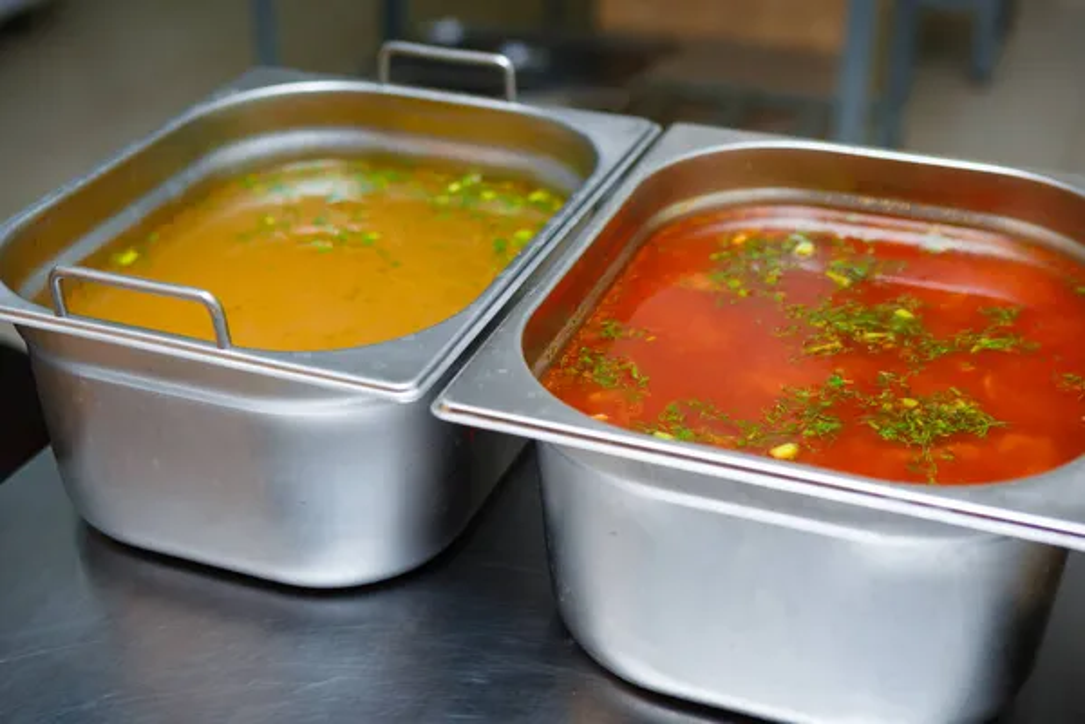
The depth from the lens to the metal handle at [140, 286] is 100.8 cm.
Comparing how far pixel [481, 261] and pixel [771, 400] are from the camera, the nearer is pixel [771, 400].
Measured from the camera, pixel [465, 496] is 109.7 cm away.
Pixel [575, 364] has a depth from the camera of 110.1 cm.
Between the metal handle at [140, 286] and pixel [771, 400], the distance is 33.7 cm.
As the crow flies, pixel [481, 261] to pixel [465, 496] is 21.2 cm.
